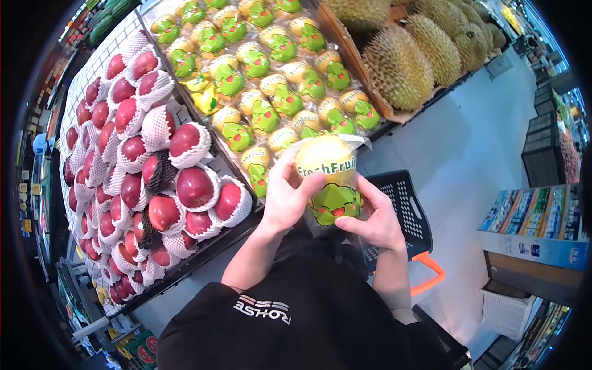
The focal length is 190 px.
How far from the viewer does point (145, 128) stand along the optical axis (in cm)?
28.0

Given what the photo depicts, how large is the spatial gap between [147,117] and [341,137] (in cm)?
40.7

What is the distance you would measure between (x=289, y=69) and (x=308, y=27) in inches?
5.07

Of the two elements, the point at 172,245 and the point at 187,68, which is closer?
the point at 187,68

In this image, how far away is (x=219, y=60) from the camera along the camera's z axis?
336mm

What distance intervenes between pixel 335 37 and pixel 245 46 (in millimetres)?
229

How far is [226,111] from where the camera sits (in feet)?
1.287

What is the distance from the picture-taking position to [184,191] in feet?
1.121

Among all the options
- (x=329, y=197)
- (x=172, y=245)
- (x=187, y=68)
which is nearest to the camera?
(x=329, y=197)

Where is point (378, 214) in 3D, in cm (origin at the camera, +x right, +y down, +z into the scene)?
(10.5, 3.7, 25.4)

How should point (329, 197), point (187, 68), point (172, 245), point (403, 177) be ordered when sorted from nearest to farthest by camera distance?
1. point (329, 197)
2. point (187, 68)
3. point (172, 245)
4. point (403, 177)

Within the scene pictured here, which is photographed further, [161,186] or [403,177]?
[403,177]

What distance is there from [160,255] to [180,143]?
1.005 feet

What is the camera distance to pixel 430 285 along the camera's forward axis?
560 mm

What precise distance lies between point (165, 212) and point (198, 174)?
0.120m

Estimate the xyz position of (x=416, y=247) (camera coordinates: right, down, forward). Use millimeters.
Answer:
(578, 305, 830)

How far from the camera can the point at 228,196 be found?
0.412 meters

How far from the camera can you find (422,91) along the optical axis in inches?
14.40

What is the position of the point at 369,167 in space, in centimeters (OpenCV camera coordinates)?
(47.0, -15.8, 132.7)

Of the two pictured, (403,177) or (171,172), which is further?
(403,177)

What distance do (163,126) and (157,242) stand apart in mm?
293

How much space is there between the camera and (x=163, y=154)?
1.087 feet

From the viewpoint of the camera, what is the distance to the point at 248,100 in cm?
39.9
